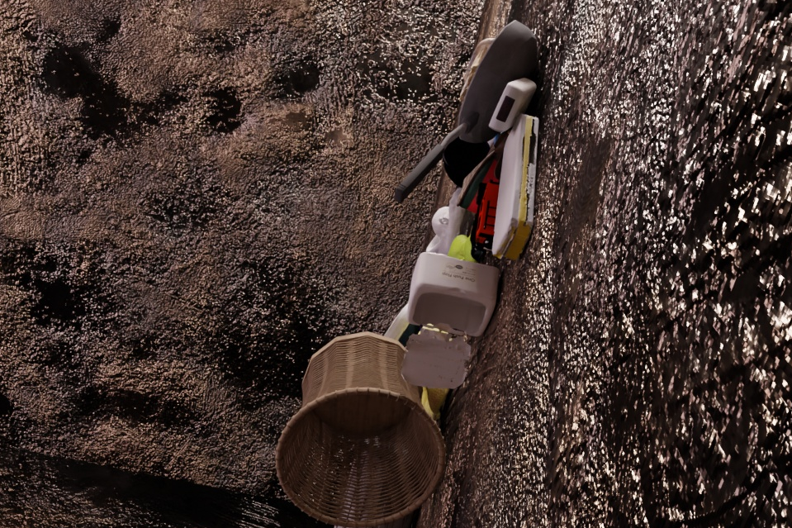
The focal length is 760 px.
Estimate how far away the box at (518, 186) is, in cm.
89.4
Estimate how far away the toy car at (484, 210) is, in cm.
94.5
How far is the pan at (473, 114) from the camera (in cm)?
99.4
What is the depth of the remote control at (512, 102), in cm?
97.9
